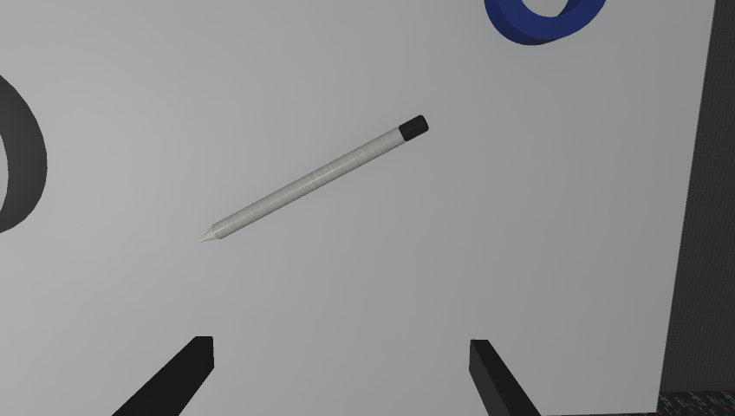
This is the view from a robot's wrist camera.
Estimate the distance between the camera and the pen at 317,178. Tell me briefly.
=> Depth: 20.7 centimeters.
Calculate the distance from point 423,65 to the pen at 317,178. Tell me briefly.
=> About 7.7 centimeters.
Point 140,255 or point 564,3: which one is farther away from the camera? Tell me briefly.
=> Point 140,255.
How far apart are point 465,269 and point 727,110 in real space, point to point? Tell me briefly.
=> approx 114.7 centimeters
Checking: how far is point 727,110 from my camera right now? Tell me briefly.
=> About 98.9 centimeters.
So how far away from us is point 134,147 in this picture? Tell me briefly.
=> 21.4 centimeters or so.
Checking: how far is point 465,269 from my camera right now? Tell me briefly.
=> Maybe 22.8 centimeters.
